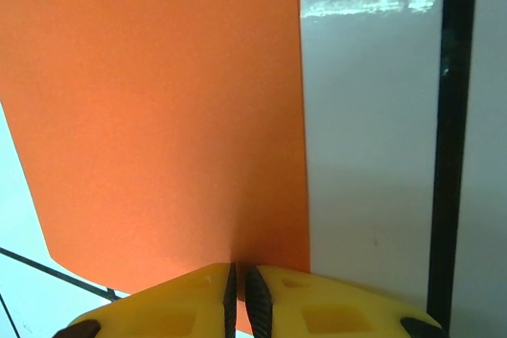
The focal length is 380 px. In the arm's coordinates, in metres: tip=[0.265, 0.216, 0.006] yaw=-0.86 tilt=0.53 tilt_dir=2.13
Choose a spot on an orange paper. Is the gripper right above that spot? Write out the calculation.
Orange paper: at (138, 27)
Spot straight below the gripper: (249, 280)
Offset right in the picture ≈ -0.024 m
Offset up in the picture ≈ 0.061 m
Picture right, in the arm's axes = (cos(yaw), sin(yaw)) = (cos(-0.86), sin(-0.86)) = (0.652, -0.758)
Picture up, in the arm's axes = (-sin(yaw), cos(yaw)) = (0.758, 0.652)
Move = offset right · picture right + offset up · picture up = -0.024 · (0.652, -0.758) + 0.061 · (0.758, 0.652) = (0.031, 0.058) m
New position = tip + move = (0.265, 0.216) + (0.031, 0.058) = (0.296, 0.274) m
Length of the move = √(0.031² + 0.058²) = 0.066 m
Lined up (within 0.02 m)? 0.066 ≥ 0.02, so no
